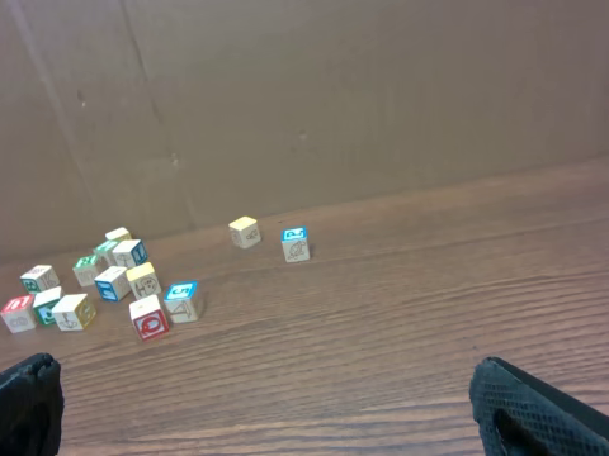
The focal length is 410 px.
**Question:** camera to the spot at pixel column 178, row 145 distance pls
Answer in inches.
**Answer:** Around 22.8 inches

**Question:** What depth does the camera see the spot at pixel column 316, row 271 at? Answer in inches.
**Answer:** Around 18.4 inches

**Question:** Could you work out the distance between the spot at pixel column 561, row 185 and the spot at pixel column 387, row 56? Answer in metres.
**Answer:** Around 0.275 metres

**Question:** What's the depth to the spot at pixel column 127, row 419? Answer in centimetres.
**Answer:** Around 32.3 centimetres

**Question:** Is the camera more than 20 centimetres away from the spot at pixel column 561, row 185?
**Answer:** Yes

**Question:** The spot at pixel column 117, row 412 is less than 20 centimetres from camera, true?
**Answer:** No

